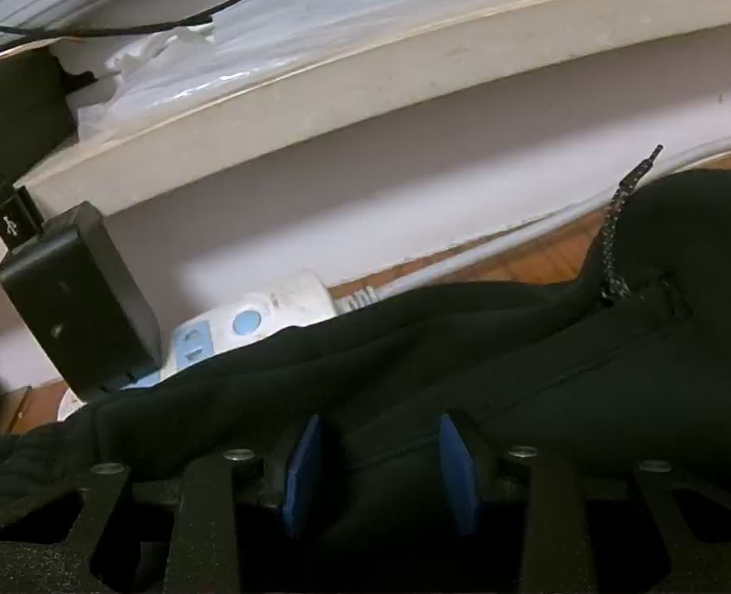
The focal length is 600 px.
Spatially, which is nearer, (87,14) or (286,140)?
(286,140)

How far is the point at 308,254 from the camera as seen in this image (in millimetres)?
294

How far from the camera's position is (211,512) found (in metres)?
0.08

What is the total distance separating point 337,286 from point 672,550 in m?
0.24

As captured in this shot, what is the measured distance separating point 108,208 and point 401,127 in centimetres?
13.5

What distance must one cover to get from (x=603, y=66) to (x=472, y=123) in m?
0.07

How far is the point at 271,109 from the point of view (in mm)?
219

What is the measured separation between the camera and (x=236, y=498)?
88 mm

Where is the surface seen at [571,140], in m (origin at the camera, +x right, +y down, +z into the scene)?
(0.102, -0.077, 0.281)

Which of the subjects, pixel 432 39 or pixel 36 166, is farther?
pixel 36 166

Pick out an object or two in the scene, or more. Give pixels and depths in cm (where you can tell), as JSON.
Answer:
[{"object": "black garment", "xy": [649, 380]}, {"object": "white power strip", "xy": [246, 314], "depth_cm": 25.0}, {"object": "charger", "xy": [77, 299], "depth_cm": 20.4}, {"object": "sill", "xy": [446, 56], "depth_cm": 21.6}]

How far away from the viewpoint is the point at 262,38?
27.2cm

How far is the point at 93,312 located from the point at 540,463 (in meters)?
0.17

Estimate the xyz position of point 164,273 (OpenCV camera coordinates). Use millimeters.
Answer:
(-100, -11, 289)

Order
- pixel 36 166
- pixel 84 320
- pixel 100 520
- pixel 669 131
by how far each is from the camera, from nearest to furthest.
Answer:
1. pixel 100 520
2. pixel 84 320
3. pixel 36 166
4. pixel 669 131

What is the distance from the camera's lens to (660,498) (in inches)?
3.10

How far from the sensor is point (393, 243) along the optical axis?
0.967ft

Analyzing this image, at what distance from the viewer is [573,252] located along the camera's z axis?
0.27 m
